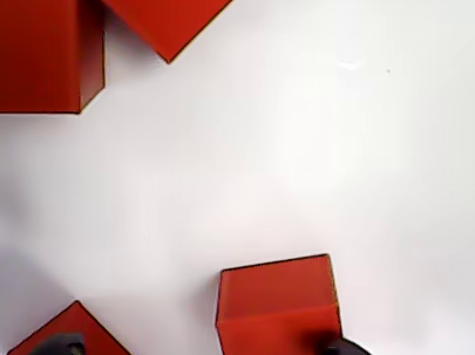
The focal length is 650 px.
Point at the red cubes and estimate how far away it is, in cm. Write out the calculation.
Position in the image: (277, 333)
Edges: (222, 346), (340, 329)
Size in pixels = √((340 − 222)² + (346 − 329)²) = 119 px
Real size ≈ 2.1 cm
Distance from the camera = focal length × real size ÷ size in pixels = 650 × 2.1 ÷ 119 = 11.5 cm
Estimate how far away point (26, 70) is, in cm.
8.8
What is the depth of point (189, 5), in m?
0.09
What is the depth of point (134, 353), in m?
0.14
